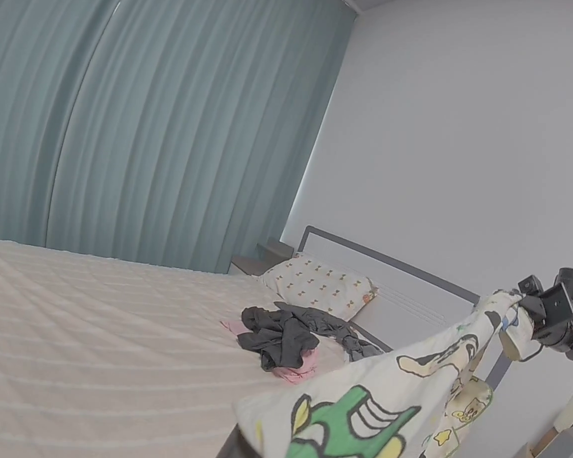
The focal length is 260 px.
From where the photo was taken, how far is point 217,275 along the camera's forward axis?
147.8cm

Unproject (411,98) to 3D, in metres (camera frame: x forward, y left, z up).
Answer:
(1.493, -0.777, 0.835)

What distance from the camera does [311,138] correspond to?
6.892 ft

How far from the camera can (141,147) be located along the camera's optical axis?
1.395 metres

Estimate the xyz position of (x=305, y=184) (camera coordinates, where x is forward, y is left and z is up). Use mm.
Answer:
(2097, -151, 364)

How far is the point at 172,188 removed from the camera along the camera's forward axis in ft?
5.118

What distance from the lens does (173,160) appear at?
60.07 inches

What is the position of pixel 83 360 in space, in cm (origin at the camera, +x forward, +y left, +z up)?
(46.1, 49.4, -30.2)

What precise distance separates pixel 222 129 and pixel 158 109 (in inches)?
16.69

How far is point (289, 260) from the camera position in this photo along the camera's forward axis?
5.585 feet

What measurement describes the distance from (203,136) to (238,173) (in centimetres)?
35.1

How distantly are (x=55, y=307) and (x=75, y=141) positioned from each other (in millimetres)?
1038

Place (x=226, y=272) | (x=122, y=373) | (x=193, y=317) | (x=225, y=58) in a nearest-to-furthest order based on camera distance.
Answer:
(x=122, y=373) → (x=193, y=317) → (x=225, y=58) → (x=226, y=272)

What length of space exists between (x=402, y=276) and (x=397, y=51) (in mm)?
1598

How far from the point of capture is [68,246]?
1.238 m

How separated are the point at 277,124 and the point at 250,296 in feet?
4.232

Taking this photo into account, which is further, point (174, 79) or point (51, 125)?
point (174, 79)

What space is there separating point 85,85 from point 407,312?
2104mm

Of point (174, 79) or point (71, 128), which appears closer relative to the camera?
point (71, 128)

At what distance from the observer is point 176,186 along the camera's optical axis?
1572 millimetres

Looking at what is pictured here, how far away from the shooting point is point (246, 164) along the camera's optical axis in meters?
1.831

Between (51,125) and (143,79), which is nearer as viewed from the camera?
(51,125)

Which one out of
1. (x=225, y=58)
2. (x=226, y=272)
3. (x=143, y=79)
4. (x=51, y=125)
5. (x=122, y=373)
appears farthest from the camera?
(x=226, y=272)
